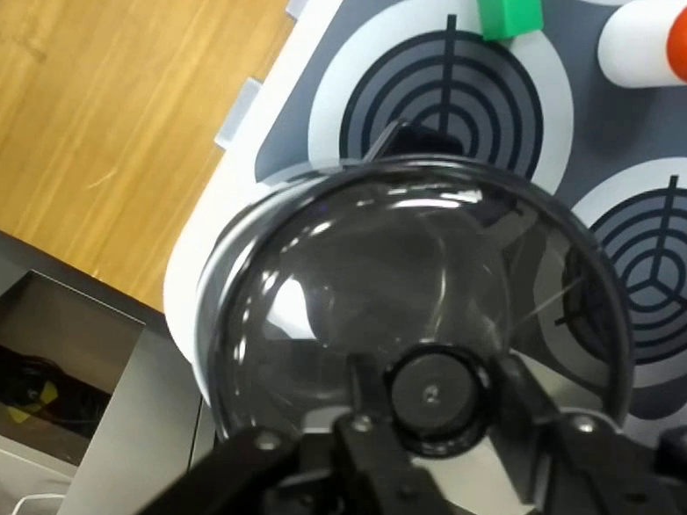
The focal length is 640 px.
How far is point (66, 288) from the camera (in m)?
1.03
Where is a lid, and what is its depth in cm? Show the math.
Location: (421, 266)
Endpoints: (218, 307), (616, 281)
Size in pixels = √((616 - 218)² + (307 - 281)²) = 399 px
True size ≈ 10.9 cm
Depth = focal length × true size / size in pixels = 640 × 10.9 / 399 = 17.5 cm
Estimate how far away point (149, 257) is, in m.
0.84
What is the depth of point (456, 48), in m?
0.27
